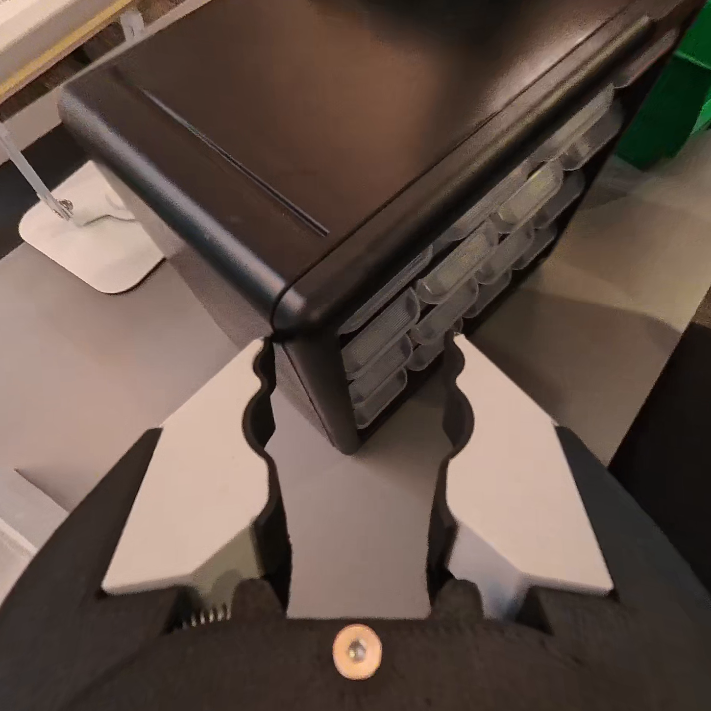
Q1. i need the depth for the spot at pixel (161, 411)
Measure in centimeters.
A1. around 33.7 centimeters

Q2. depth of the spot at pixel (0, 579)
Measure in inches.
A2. around 11.2 inches

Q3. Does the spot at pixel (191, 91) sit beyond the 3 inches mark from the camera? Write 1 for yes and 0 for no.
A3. 1

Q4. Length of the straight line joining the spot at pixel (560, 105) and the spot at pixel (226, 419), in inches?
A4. around 6.5 inches

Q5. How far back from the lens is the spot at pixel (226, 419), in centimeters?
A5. around 9.3 centimeters

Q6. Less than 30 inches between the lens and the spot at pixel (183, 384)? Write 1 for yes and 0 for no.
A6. 1

